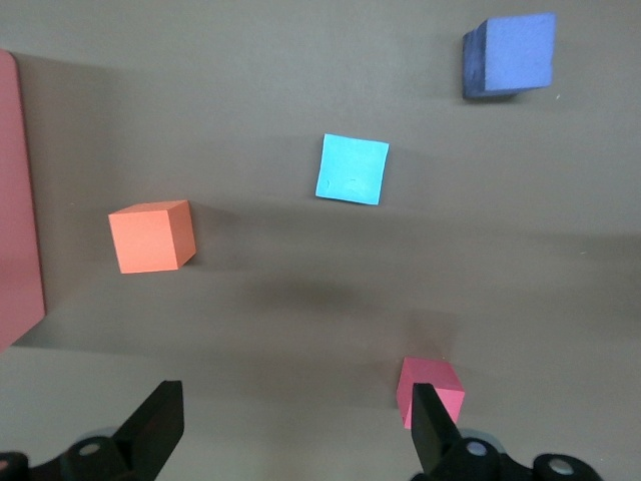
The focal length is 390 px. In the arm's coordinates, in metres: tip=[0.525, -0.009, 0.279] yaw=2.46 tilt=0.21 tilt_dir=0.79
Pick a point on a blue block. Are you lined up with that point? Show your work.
Blue block: at (508, 52)
Where the gripper would land: (319, 224)
Offset right in the picture ≈ 0.171 m
Offset up in the picture ≈ 0.165 m
Picture right, in the arm's axes = (cos(yaw), sin(yaw)) = (cos(2.46), sin(2.46)) = (-0.777, 0.630)
Picture up, in the arm's axes = (-sin(yaw), cos(yaw)) = (-0.630, -0.777)
Move = offset right × picture right + offset up × picture up = 0.171 × (-0.777, 0.630) + 0.165 × (-0.630, -0.777) = (-0.237, -0.020) m
Goal = tip + move = (0.525, -0.009) + (-0.237, -0.020) = (0.288, -0.029) m
Distance to move = √((-0.237)² + (-0.020)²) = 0.238 m
Lined up (within 0.02 m)? 0.238 ≥ 0.02, so no
